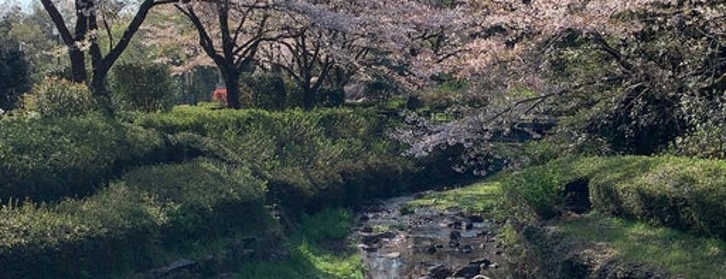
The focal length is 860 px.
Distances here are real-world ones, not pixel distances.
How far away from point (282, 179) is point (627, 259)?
8.03 m

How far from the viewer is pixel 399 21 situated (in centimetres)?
2394

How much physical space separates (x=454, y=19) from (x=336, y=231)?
6447 mm

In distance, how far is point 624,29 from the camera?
1309cm

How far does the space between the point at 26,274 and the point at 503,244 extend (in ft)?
32.8

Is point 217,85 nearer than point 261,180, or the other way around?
point 261,180

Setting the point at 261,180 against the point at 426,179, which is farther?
the point at 426,179

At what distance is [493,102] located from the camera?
15.9 m

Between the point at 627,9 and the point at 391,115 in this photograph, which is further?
the point at 391,115

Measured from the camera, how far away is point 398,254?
16.7m

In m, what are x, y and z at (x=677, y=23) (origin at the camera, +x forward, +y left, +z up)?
(12.57, -4.51, 1.67)

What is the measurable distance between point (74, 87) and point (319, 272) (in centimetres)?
556

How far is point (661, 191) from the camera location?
11.5 meters

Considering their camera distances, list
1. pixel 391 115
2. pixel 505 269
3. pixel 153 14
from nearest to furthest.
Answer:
1. pixel 505 269
2. pixel 391 115
3. pixel 153 14

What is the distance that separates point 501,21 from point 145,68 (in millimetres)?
10461

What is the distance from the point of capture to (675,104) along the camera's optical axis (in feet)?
48.9

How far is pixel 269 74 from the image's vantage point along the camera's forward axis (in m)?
28.3

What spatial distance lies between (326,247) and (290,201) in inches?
57.9

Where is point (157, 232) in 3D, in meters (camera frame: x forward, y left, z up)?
(10.81, 2.60, -1.18)

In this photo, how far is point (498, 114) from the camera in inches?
574

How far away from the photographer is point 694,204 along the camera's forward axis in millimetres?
10759

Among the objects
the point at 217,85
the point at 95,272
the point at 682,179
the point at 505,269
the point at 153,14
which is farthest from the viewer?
the point at 217,85

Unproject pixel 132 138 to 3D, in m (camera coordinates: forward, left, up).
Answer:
(13.54, 3.66, 0.02)
